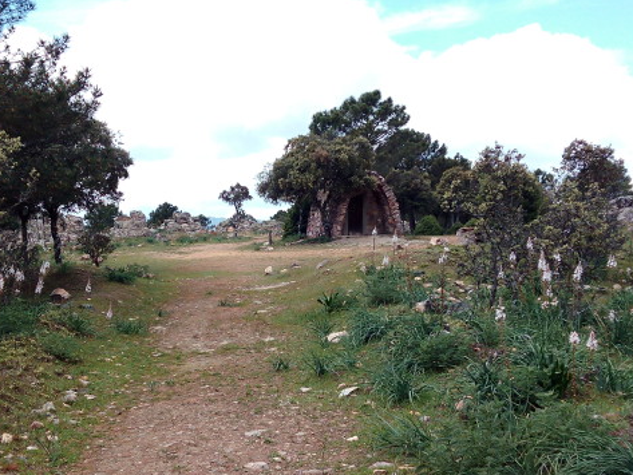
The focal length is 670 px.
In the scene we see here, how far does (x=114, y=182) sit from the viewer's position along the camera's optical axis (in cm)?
2011

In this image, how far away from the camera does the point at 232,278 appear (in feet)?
66.7

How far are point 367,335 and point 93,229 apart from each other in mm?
10934

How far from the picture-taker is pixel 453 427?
563 centimetres

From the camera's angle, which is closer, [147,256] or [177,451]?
[177,451]

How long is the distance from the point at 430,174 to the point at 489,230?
112 feet

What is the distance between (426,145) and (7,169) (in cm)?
3803

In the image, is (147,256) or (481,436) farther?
(147,256)

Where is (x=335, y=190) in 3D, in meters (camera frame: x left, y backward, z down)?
(-0.84, -30.82, -2.10)

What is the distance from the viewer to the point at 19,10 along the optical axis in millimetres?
14882

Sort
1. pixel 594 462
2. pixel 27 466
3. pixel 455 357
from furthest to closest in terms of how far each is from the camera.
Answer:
1. pixel 455 357
2. pixel 27 466
3. pixel 594 462

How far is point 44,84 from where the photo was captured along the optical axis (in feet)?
48.1

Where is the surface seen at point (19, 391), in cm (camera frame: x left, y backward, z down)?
(369, -814, 191)

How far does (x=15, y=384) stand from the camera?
8.27m

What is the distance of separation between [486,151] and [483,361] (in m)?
7.01

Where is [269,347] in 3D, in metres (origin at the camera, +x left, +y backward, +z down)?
(0.82, -11.59, 1.92)

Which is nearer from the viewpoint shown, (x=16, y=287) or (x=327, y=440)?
(x=327, y=440)

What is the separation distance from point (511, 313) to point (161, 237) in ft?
118

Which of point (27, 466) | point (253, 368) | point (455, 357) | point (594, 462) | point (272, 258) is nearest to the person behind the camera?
point (594, 462)

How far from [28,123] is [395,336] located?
886 cm

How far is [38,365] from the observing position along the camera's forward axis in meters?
9.26

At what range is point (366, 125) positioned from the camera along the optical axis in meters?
44.4

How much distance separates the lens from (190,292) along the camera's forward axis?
18028 millimetres
